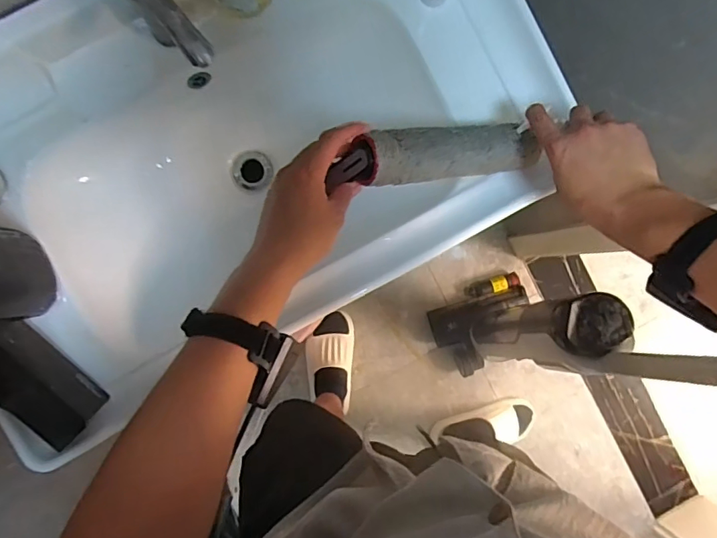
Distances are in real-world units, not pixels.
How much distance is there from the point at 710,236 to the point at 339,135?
31.4cm

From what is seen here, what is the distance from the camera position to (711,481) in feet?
5.25

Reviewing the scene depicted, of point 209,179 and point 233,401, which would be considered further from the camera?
point 209,179

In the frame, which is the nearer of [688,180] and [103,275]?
[103,275]

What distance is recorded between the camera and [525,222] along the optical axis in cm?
143.2

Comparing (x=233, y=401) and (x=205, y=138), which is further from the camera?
(x=205, y=138)

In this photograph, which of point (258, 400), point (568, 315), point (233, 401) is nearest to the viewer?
point (233, 401)

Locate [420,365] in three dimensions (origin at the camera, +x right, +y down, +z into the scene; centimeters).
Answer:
(17.2, 26.7, 138.0)

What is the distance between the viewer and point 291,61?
705mm

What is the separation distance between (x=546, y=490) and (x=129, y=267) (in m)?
0.56

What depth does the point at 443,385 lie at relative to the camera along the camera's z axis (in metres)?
1.40

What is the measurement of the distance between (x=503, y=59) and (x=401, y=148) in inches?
10.42

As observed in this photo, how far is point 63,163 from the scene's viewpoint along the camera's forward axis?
61.5 cm

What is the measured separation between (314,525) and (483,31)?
1.998 feet

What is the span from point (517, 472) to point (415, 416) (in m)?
1.08

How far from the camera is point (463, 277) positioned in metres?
1.41

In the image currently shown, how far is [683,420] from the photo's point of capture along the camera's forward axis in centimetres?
165.6

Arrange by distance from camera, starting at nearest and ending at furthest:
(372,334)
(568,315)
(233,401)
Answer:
1. (233,401)
2. (568,315)
3. (372,334)

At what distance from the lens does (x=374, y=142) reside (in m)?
0.48

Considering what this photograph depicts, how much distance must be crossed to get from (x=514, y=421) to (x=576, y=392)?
20.4 centimetres

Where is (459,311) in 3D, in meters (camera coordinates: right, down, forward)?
(0.283, 0.118, 1.394)

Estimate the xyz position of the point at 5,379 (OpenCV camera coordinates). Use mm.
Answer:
(-393, 123, 546)

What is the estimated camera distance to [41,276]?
587mm
